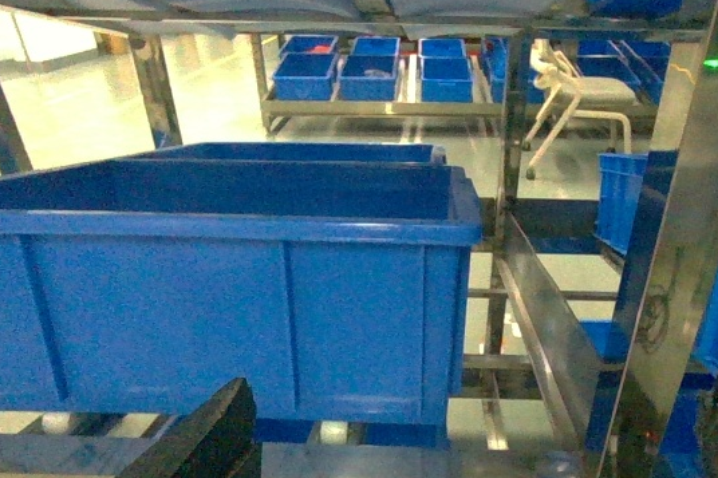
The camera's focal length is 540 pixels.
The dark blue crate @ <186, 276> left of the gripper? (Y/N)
Y
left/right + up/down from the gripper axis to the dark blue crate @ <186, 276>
left 18.9 cm, then down 13.2 cm
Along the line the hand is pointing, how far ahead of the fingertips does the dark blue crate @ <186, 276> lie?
26.5 cm
